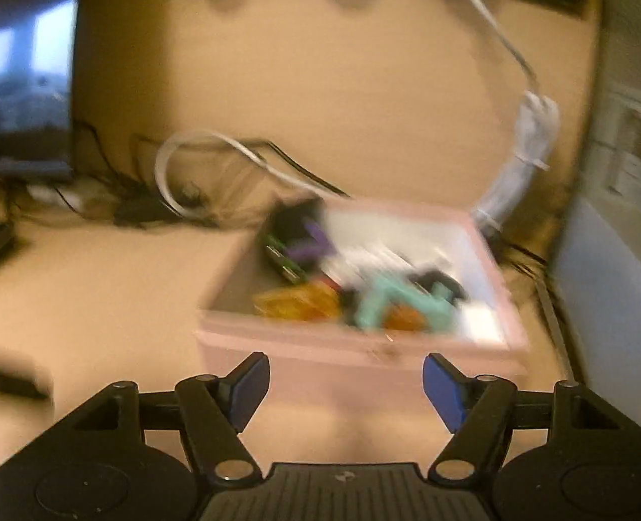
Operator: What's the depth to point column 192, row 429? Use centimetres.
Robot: Around 6.8 centimetres.
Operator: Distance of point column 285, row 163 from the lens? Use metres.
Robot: The camera is 0.447 metres from point column 285, row 163.
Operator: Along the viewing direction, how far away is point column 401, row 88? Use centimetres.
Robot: Around 36.9 centimetres.
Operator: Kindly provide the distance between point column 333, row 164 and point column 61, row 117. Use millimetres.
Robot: Around 342 millimetres.
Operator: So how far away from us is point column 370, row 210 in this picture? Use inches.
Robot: The depth is 14.6 inches.
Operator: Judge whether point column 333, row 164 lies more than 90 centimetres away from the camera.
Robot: nope
